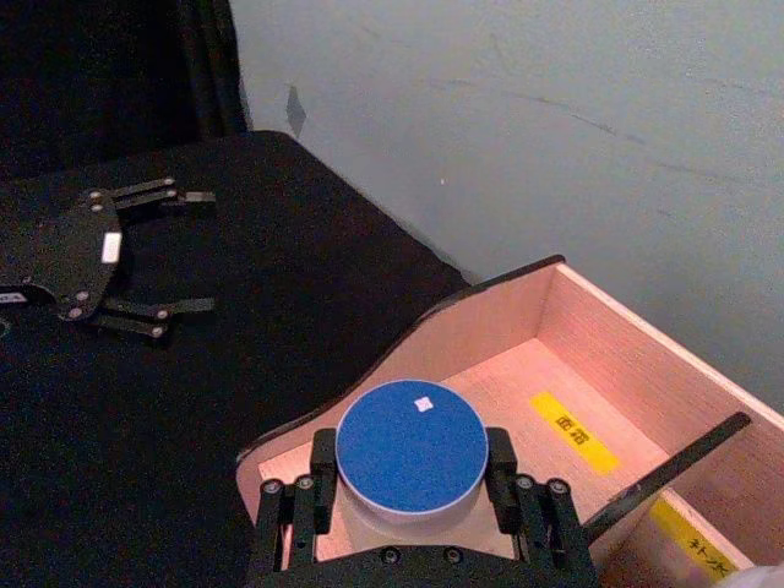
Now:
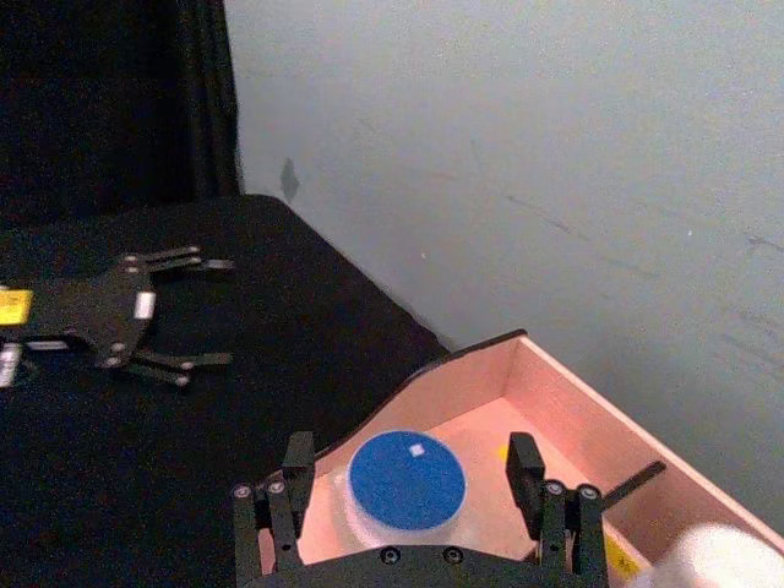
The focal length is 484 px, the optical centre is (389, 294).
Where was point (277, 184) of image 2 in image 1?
[283, 117]
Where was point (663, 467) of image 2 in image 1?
[747, 420]
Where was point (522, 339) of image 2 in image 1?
[559, 267]
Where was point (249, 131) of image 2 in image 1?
[250, 61]
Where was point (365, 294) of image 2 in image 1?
[381, 230]
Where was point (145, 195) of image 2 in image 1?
[147, 139]
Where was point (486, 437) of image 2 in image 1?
[515, 386]
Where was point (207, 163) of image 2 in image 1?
[209, 100]
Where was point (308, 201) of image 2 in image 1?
[316, 132]
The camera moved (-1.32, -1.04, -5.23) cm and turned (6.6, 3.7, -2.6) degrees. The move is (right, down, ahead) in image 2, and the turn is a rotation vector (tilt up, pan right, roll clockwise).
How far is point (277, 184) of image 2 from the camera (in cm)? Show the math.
Same point in image 1: (283, 117)
Lens distortion: small
With the camera's turn undone = (283, 117) rotated by (-6.6, -3.7, 2.6) degrees = (261, 171)
Parallax in x = 261 - 277 = -16 px
Pixels from centre = 261 - 389 = -128 px
Depth = (focal length * move right - pixels from centre * move ahead) / parallax = (484 * (-1.32) - (-128) * (-5.23)) / (-16) = (-638.88 - 669.44) / (-16) = -1308.32 / (-16) = 81.8 cm
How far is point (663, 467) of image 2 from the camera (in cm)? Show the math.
Same point in image 1: (747, 420)
Lens distortion: small
With the camera's turn undone = (747, 420) rotated by (-6.6, -3.7, 2.6) degrees = (706, 490)
Parallax in x = 706 - 663 = 43 px
Pixels from centre = 706 - 389 = 317 px
Depth = (focal length * move right - pixels from centre * move ahead) / parallax = (484 * (-1.32) - 317 * (-5.23)) / 43 = (-638.88 - (-1657.91)) / 43 = 1019.03 / 43 = 23.7 cm
